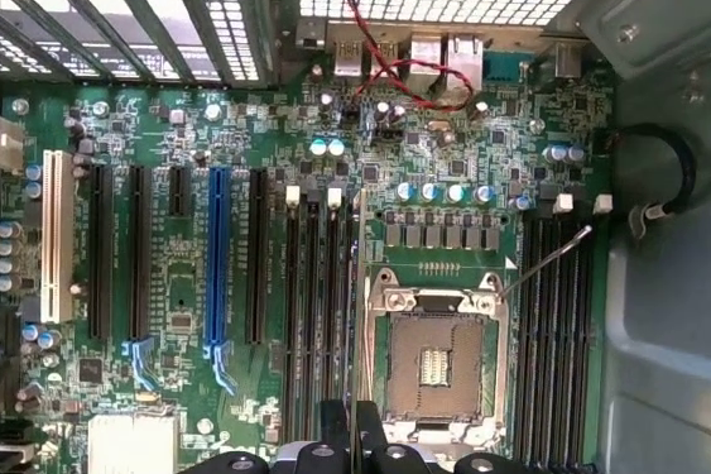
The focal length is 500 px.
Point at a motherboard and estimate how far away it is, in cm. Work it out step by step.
Location: (227, 259)
Edges: (1, 296), (606, 255)
Apparent span = sqrt((606 - 1)**2 + (296 - 255)**2) = 606 px
Physical span ~ 32.1 cm
Depth = focal length * physical span / apparent span = 500 * 32.1 / 606 = 26.5 cm
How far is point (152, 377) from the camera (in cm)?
26.4
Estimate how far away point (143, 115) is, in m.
0.259
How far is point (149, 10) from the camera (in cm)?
18.0
